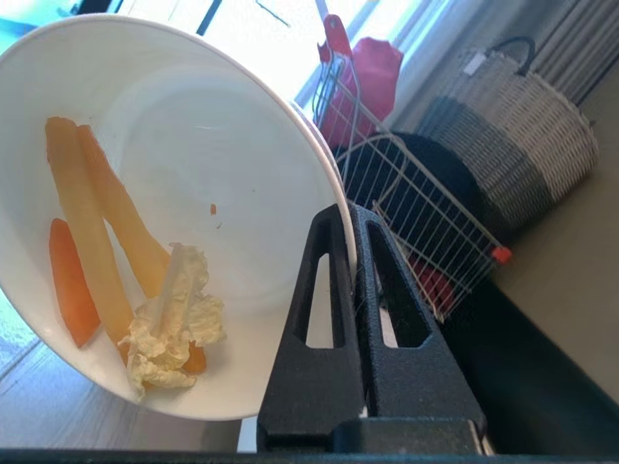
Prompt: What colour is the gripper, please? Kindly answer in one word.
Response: Black

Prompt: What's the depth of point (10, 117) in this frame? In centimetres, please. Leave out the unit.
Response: 13.8

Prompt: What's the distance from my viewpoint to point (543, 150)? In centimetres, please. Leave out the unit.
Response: 87.5

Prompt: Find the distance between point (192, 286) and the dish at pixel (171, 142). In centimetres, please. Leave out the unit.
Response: 5.8

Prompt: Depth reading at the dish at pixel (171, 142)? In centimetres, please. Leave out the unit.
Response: 16.6

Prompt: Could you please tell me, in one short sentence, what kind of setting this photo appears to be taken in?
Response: It appears to be an indoor room with bright daylight coming in past a curtain.

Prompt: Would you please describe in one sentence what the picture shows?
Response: A black gripper holds the rim of a white bowl containing orange and yellowish stick-shaped pieces and a crumpled pale yellow piece, with a wire basket and a woven basket in the background.

